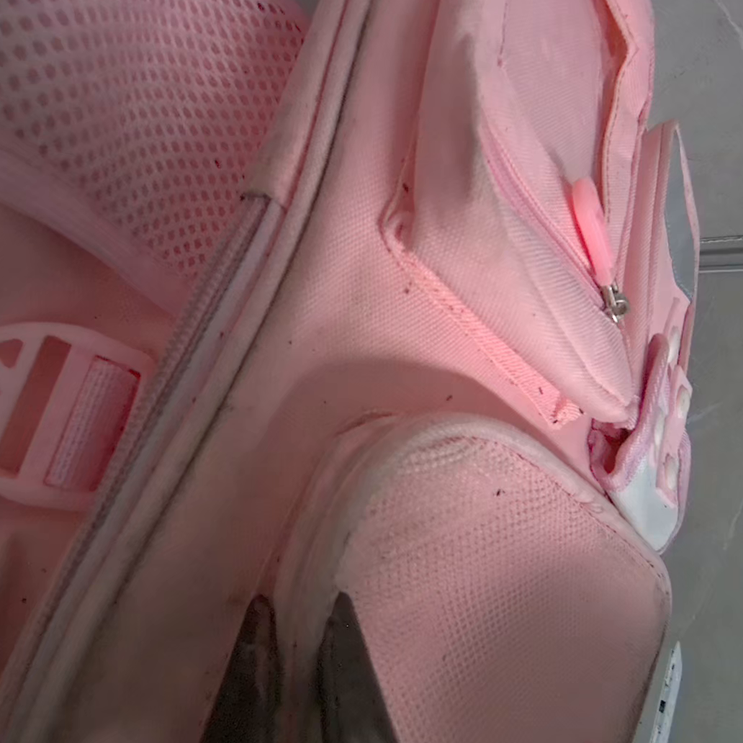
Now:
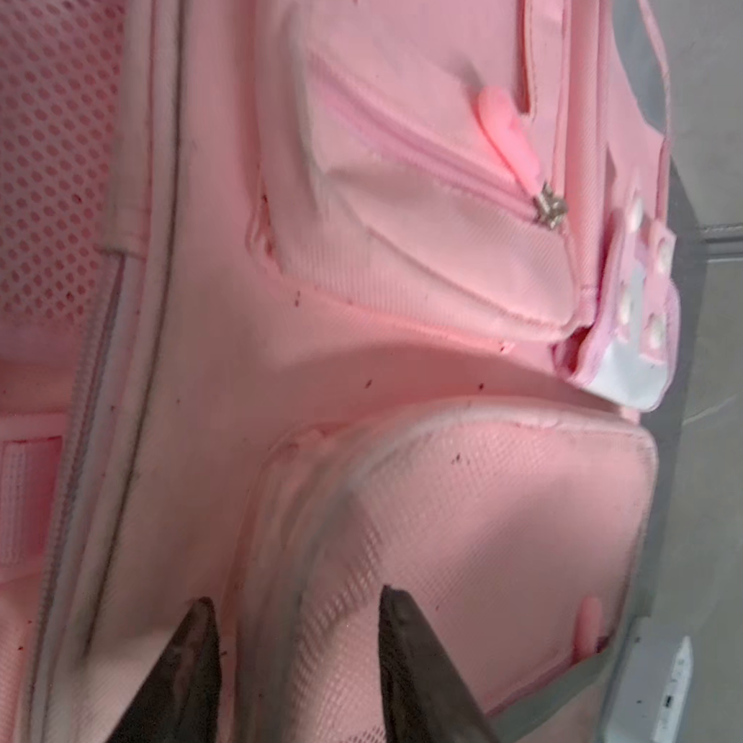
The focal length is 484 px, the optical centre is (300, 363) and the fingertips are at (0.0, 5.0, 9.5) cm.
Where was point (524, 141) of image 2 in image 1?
[603, 235]
